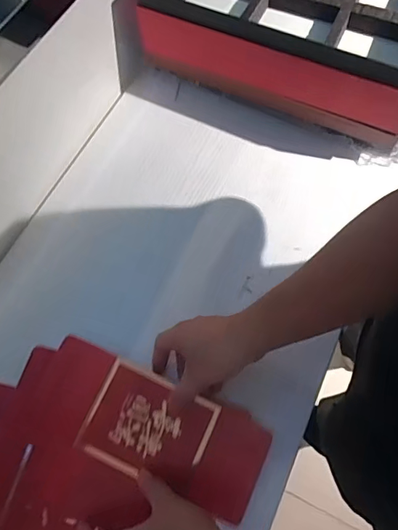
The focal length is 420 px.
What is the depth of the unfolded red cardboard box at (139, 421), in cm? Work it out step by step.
Endpoints: (45, 432), (271, 433)
Actual size ~ 22.7 cm
Size in the image = sqrt((271 - 45)**2 + (433 - 432)**2) = 226 px
Distance = focal length * actual size / size in the image = 420 * 22.7 / 226 = 42.2 cm
